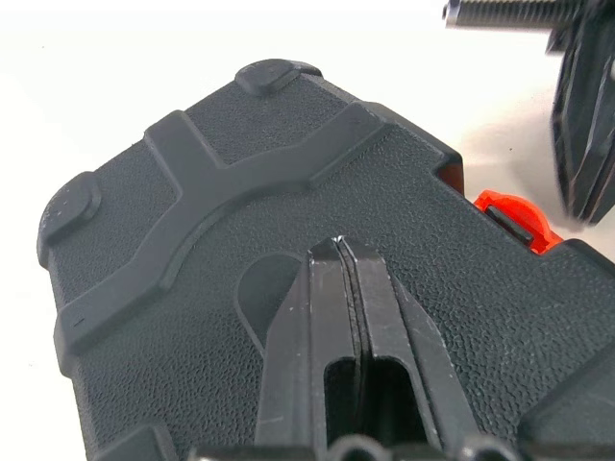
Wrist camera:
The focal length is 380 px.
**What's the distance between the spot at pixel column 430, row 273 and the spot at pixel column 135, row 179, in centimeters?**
12.1 centimeters

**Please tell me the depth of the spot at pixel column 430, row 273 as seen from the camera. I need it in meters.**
0.100 meters

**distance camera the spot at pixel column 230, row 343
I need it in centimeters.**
10.4 centimeters

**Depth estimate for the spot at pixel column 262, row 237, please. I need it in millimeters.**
120 millimeters

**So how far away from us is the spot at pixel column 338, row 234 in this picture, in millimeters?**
114 millimeters

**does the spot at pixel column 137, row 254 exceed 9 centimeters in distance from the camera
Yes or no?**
Yes

